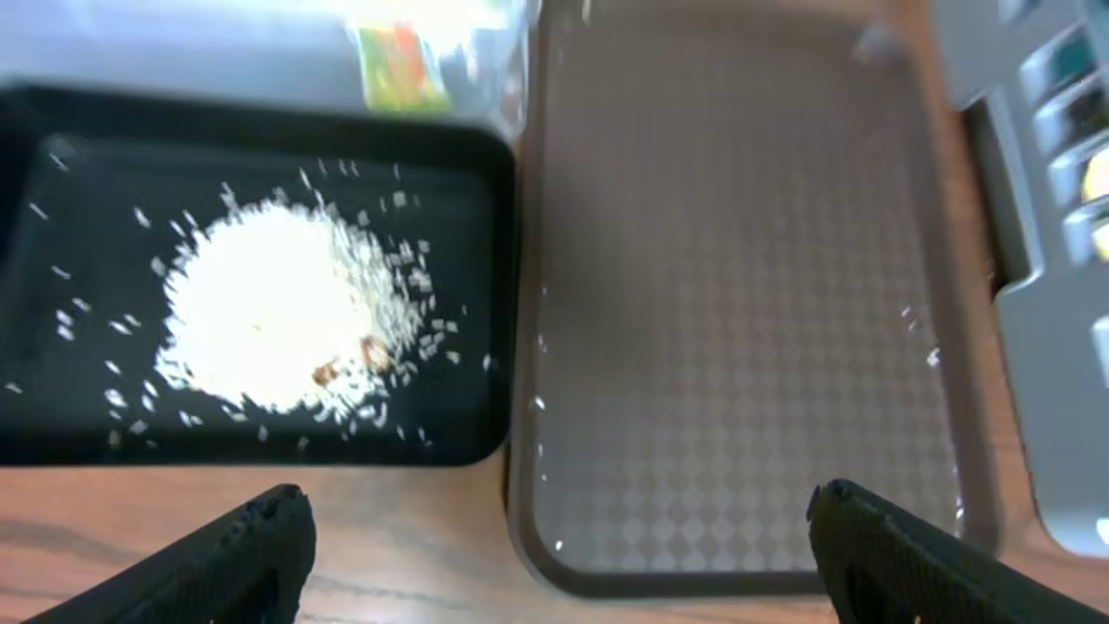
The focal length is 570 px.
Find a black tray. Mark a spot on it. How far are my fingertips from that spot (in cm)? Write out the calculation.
Where the fingertips would meet: pixel (553, 512), depth ≈ 9.5 cm
Black tray: pixel (51, 441), depth ≈ 27.0 cm
Ahead = object depth - fingertip depth = 27.0 - 9.5 = 17.5 cm
Right of the fingertips ≈ -24.6 cm
Down from the fingertips ≈ 2.8 cm
Distance = sqrt(ahead^2 + right^2 + down^2) = sqrt(17.5^2 + (-24.6)^2 + 2.8^2) = 30.3 cm
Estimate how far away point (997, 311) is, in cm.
39.4
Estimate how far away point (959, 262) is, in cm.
39.4
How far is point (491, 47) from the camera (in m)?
0.343
